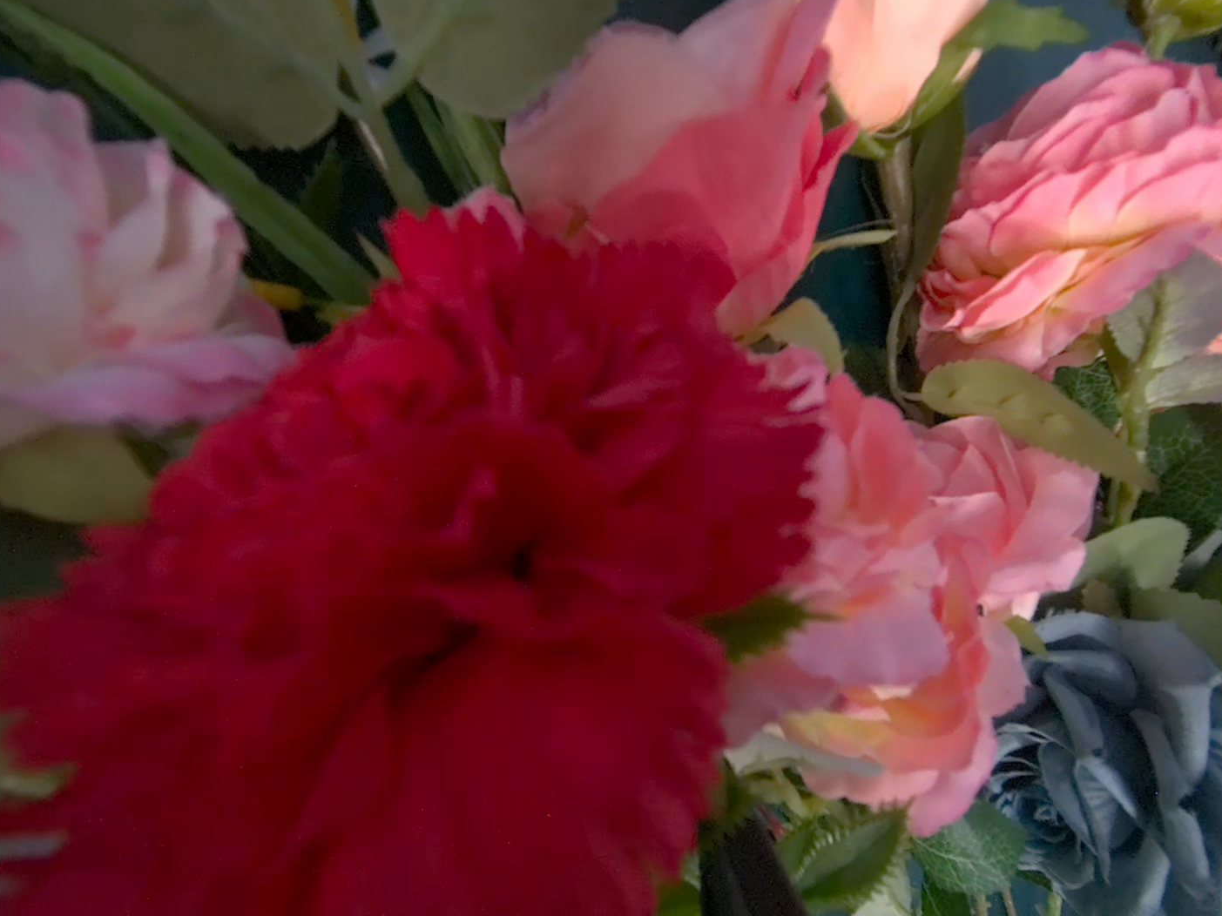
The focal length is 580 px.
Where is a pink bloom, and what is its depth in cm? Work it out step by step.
Pixel: (672, 144)
Opposite edges: (591, 44), (832, 175)
Span in pixels = √((832 - 591)² + (175 - 44)²) = 274 px
True span ≈ 4.2 cm
Depth = focal length · true span / span in pixels = 580 · 4.2 / 274 = 8.9 cm
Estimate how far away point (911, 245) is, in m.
0.14
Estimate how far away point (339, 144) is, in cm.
9.5
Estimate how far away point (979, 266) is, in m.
0.12
